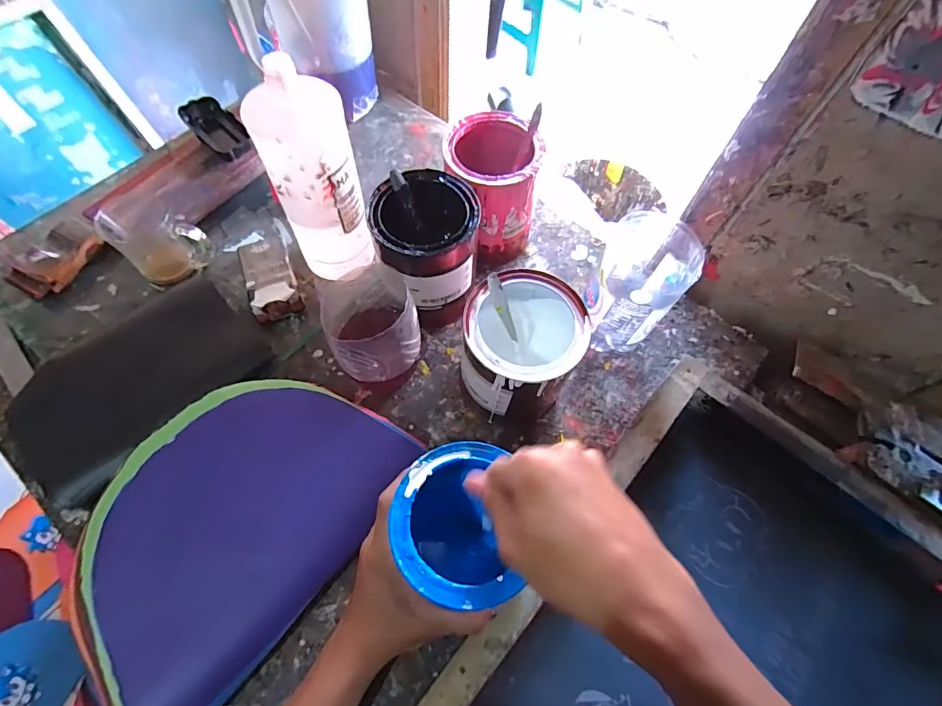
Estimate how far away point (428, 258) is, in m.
0.45
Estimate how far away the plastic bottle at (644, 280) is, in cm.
48.7
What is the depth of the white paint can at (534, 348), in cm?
45.7
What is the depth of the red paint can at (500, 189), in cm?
54.3
